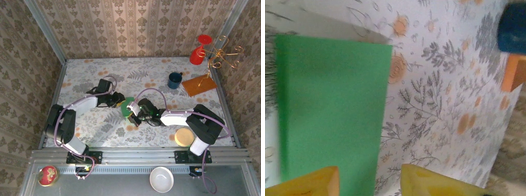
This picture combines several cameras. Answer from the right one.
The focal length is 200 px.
the sheet located at (331,121) lateral displacement from the gripper axis ... 3 centimetres left
forward gap from the jaw tips along the approach axis to the sheet located at (331,121) ... 5 centimetres
